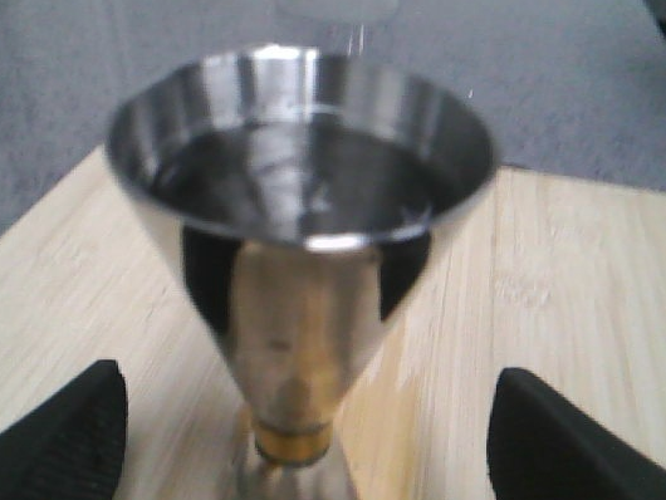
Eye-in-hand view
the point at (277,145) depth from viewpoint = 11.7 cm.
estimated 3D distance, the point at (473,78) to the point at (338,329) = 34.8 cm.
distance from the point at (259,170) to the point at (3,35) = 37.9 cm.
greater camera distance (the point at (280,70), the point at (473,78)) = The point at (473,78).
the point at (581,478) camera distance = 8.6 cm.
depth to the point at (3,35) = 40.6 cm.
